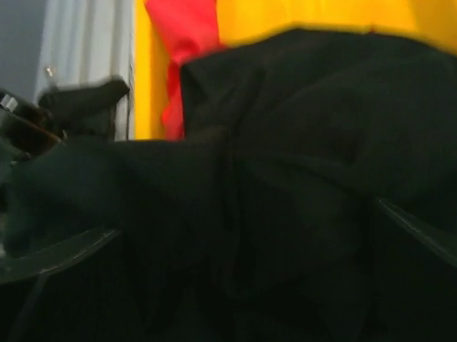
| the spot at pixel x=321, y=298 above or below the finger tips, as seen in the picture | below |
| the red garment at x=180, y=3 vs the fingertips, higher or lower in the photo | higher |
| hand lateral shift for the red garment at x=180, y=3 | 6.6 centimeters to the left |
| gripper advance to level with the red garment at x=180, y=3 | 18.2 centimeters |
